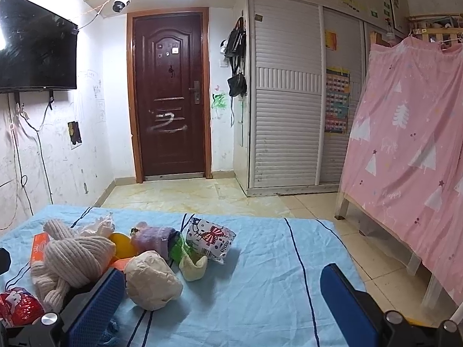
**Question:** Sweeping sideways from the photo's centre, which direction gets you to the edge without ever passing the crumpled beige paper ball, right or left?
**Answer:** right

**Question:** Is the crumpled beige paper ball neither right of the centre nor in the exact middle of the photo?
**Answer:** yes

